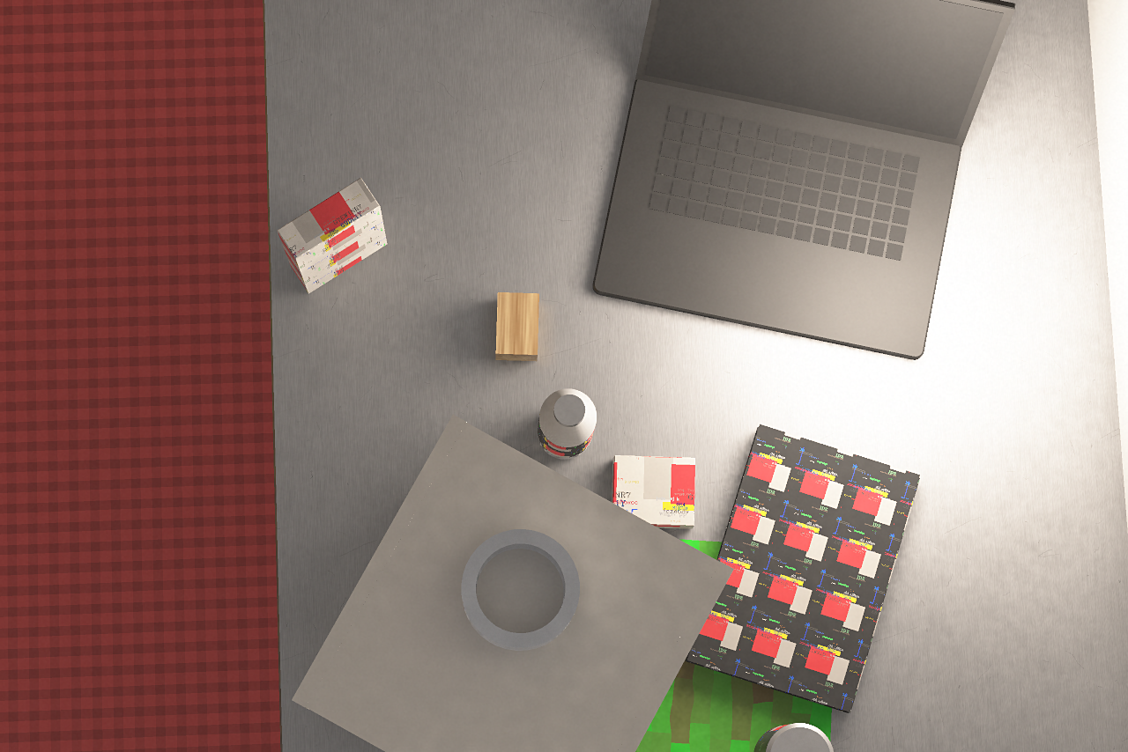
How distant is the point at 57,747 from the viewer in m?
3.24

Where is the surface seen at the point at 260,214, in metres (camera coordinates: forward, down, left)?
(3.357, -0.213, 0.400)

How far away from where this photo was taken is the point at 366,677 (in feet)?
7.19

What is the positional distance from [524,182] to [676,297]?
0.20 metres

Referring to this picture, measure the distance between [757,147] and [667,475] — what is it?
14.01 inches

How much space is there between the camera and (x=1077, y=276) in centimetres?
262.8

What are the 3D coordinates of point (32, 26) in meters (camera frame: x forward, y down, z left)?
(3.388, -0.464, 0.706)

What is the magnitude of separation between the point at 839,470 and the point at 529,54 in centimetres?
53.8

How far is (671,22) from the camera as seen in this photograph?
2.56 m

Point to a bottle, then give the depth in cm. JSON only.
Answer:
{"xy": [566, 423], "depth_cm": 242.9}

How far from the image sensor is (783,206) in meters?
2.62

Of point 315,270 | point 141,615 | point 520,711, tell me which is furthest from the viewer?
point 141,615

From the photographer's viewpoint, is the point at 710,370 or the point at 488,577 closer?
the point at 488,577

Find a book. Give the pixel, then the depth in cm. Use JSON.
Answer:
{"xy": [805, 568], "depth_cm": 254.9}

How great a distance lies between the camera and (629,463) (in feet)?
8.38

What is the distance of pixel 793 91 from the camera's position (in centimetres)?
260.8

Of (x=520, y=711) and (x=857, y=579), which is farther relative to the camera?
(x=857, y=579)

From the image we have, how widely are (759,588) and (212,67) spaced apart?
4.062ft

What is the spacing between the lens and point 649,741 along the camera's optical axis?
2540 mm
